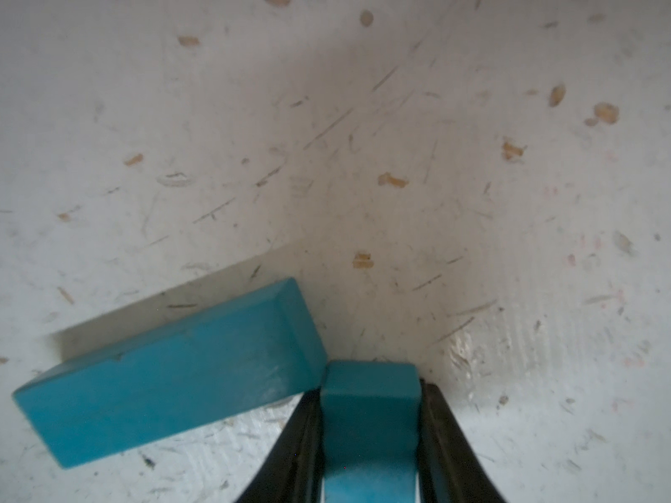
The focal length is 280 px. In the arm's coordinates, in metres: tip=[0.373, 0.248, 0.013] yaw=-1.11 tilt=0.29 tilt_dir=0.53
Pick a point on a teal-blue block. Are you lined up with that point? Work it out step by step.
Teal-blue block: pixel (240, 355)
Going straight down, the gripper lands at: (361, 410)
Error right in the image: about -0.033 m
Error up in the image: about 0.026 m
Image right, in the arm's axes = (cos(yaw), sin(yaw)) = (cos(-1.11), sin(-1.11)) = (0.445, -0.896)
Image up, in the arm's axes = (-sin(yaw), cos(yaw)) = (0.896, 0.445)
Move = error right * image right + error up * image up = -0.033 * (0.445, -0.896) + 0.026 * (0.896, 0.445) = (0.009, 0.041) m
New position = tip + move = (0.373, 0.248) + (0.009, 0.041) = (0.382, 0.289) m
Distance to move = sqrt(0.009^2 + 0.041^2) = 0.042 m
Lined up (within 0.02 m)? 0.042 >= 0.02, so no
